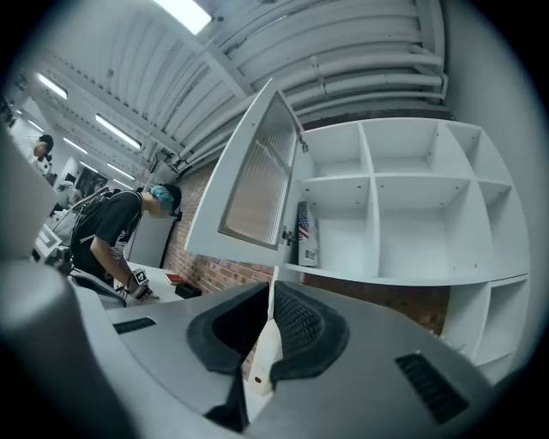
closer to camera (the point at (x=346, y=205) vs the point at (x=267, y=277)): the point at (x=346, y=205)
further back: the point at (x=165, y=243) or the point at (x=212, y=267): the point at (x=165, y=243)
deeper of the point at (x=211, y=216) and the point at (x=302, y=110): the point at (x=302, y=110)
